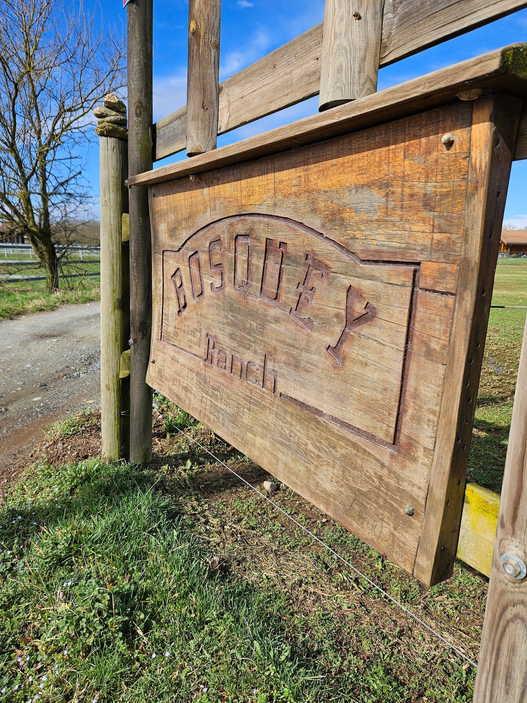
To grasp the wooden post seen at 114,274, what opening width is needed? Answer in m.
About 0.101 m.
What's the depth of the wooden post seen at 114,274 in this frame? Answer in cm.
About 210.8 cm.
